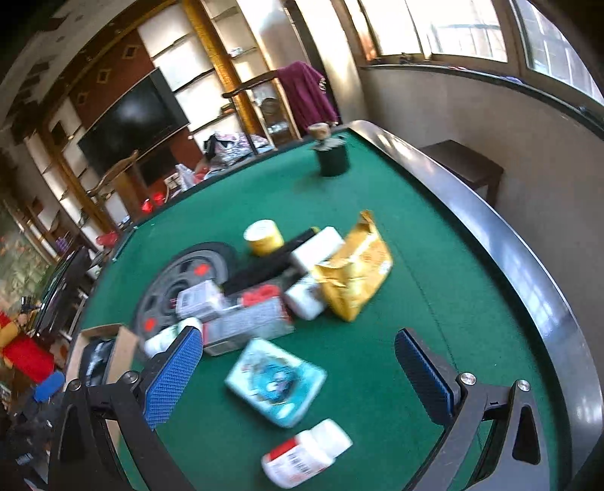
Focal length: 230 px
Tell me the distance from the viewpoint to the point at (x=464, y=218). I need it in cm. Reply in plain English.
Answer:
Depth: 22.5 centimetres.
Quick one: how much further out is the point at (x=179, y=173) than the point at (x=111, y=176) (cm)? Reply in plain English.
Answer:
About 90.0 centimetres.
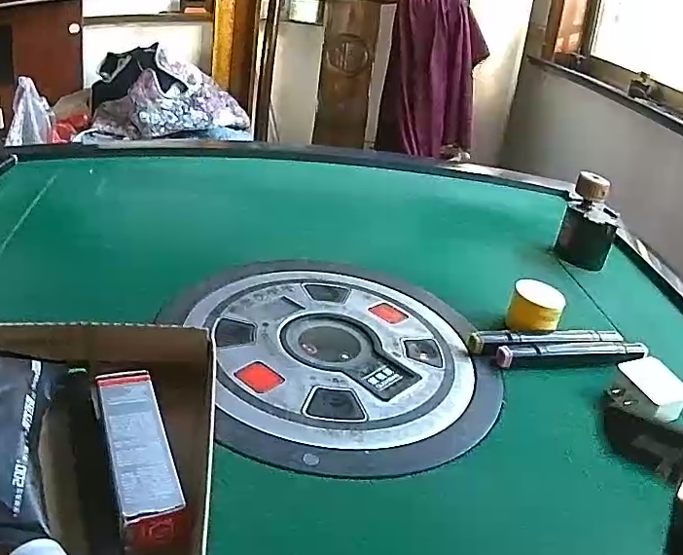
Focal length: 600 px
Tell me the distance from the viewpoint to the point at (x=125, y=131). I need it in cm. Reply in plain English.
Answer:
Depth: 183.2 centimetres.
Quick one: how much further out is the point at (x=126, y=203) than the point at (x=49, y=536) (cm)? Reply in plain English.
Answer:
About 35.0 centimetres.
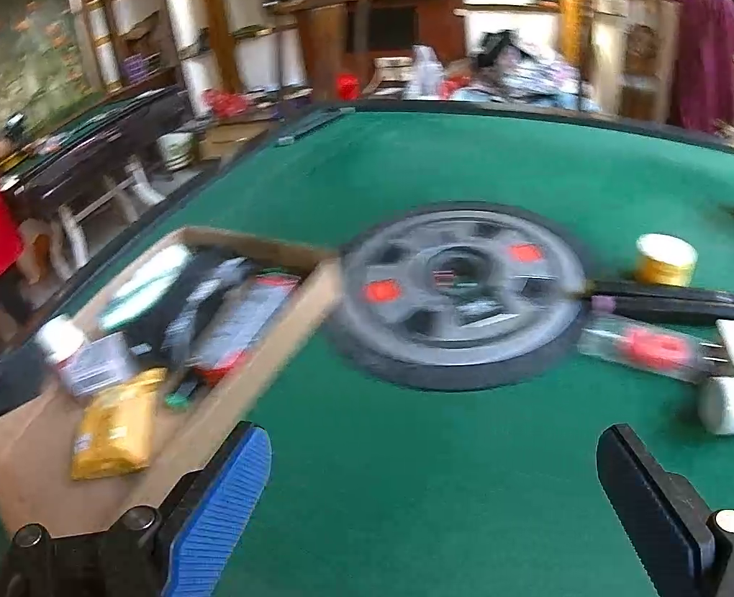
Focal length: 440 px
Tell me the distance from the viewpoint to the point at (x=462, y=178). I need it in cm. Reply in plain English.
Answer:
Depth: 46.9 centimetres.
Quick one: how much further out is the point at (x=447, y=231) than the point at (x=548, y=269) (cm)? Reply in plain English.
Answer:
About 6.2 centimetres.
